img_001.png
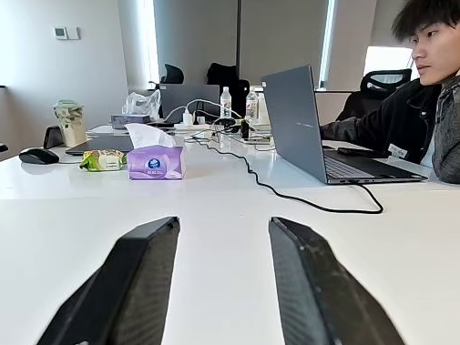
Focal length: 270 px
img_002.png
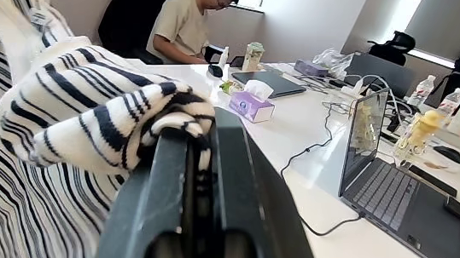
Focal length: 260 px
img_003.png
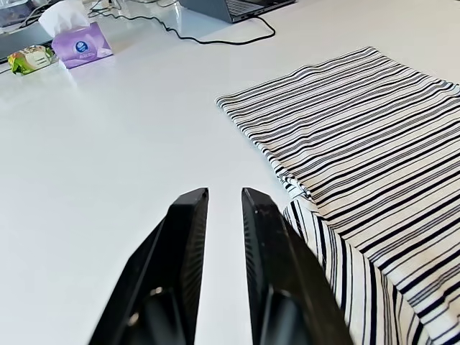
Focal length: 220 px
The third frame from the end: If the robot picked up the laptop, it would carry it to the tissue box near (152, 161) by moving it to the left in the frame.
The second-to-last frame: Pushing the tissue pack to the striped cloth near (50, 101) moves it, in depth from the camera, closer
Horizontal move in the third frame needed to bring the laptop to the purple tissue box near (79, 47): left.
